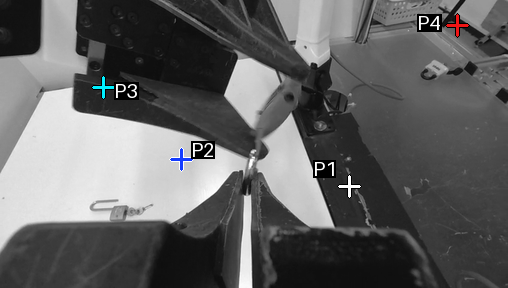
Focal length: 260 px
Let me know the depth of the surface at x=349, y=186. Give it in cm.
51.5 cm.
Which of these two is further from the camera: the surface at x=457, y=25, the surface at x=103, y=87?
The surface at x=457, y=25.
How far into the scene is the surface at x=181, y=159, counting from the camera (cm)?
58.7 cm.
